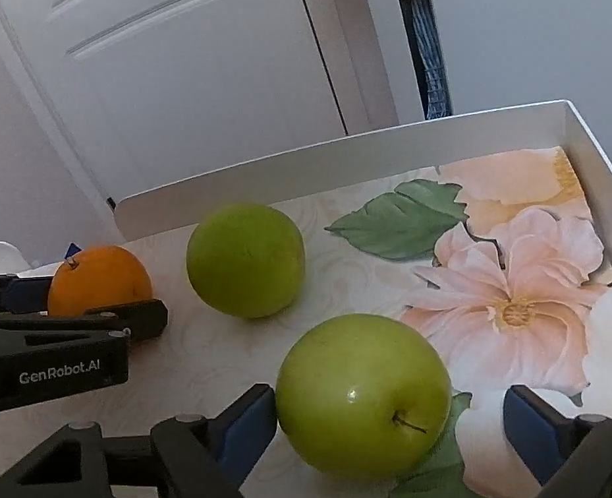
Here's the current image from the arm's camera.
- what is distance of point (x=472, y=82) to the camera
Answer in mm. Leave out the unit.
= 286
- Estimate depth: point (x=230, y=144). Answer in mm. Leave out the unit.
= 1260
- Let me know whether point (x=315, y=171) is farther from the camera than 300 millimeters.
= no
